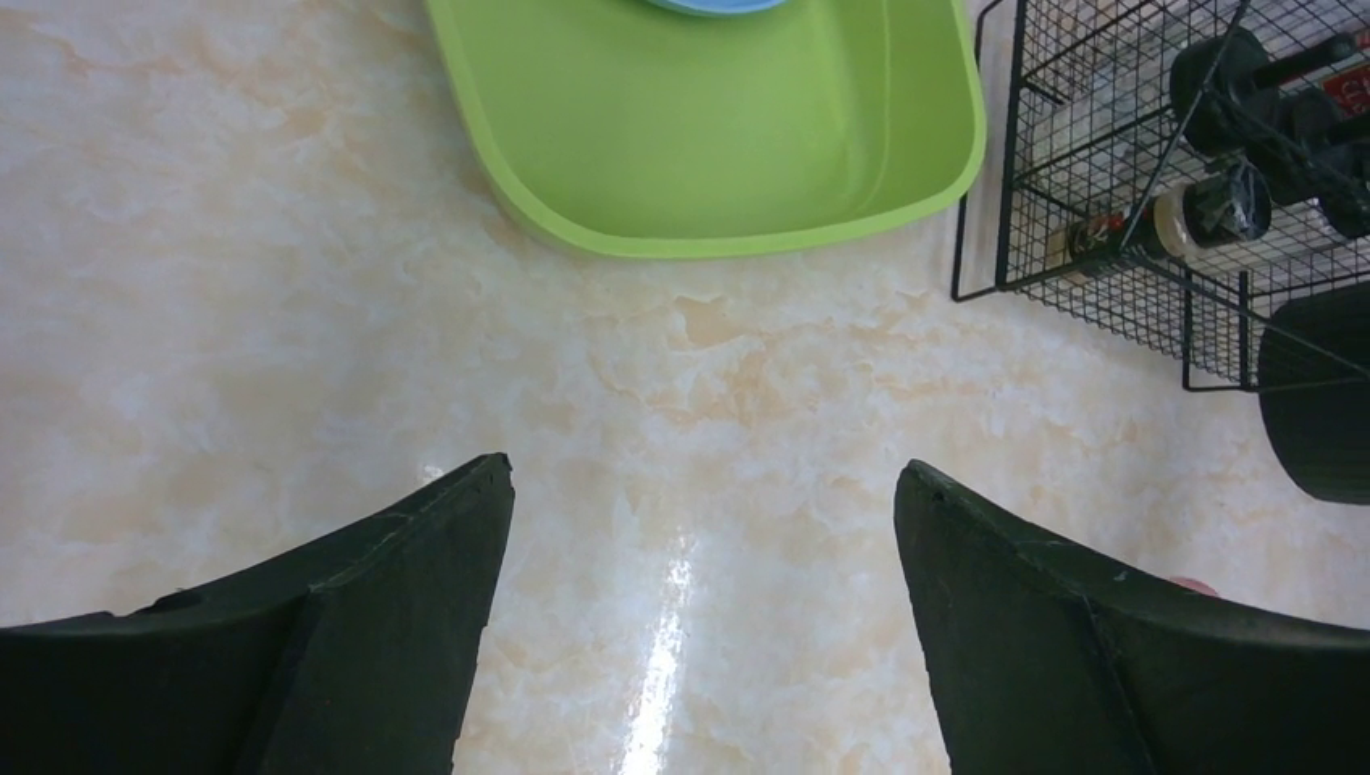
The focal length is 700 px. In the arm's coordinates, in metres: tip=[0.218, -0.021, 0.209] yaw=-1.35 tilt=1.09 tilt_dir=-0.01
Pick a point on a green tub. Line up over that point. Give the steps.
Green tub: at (763, 133)
Spot straight below the gripper: (523, 494)
Offset right in the picture ≈ 0.127 m
Offset up in the picture ≈ 0.211 m
Picture right, in the arm's axes = (cos(yaw), sin(yaw)) = (cos(-1.35), sin(-1.35)) = (0.219, -0.976)
Picture up, in the arm's axes = (-sin(yaw), cos(yaw)) = (0.976, 0.219)
Move = offset right * picture right + offset up * picture up = 0.127 * (0.219, -0.976) + 0.211 * (0.976, 0.219) = (0.234, -0.078) m
Goal = tip + move = (0.218, -0.021) + (0.234, -0.078) = (0.452, -0.099) m
Length of the move = sqrt(0.234^2 + (-0.078)^2) = 0.247 m
Already lined up (within 0.02 m)? 0.247 >= 0.02, so no
